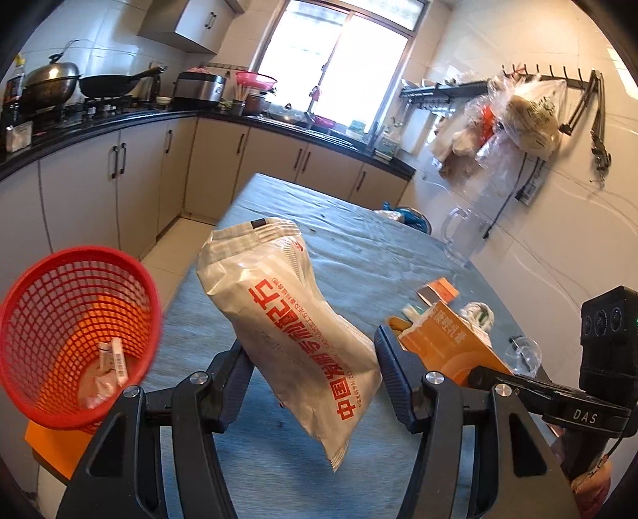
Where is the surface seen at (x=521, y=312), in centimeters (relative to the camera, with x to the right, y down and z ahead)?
(65.3, 14.9, 56.8)

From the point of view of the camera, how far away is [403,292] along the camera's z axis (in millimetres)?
376

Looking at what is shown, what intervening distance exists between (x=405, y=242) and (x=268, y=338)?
21.44 inches

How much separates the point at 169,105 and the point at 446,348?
5.765ft

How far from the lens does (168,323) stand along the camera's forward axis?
181 millimetres

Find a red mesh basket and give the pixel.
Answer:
[76,335]

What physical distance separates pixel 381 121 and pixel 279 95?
0.868m

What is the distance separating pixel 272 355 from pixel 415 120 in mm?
1958

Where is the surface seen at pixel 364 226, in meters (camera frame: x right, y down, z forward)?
(0.110, -0.090, 0.553)

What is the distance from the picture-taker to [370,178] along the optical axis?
59.04 inches

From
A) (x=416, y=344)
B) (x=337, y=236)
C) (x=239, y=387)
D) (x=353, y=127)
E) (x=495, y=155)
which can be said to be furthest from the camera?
(x=353, y=127)

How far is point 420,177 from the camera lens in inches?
54.83

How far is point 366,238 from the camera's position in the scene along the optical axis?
49.8 centimetres

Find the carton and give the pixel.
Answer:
(451,347)

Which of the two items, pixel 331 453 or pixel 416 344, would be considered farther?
pixel 416 344

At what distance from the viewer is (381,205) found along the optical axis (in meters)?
1.598

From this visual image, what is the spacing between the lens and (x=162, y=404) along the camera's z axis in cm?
6.2

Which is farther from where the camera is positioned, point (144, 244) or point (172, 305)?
point (144, 244)

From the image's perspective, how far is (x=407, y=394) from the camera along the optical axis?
0.070 meters
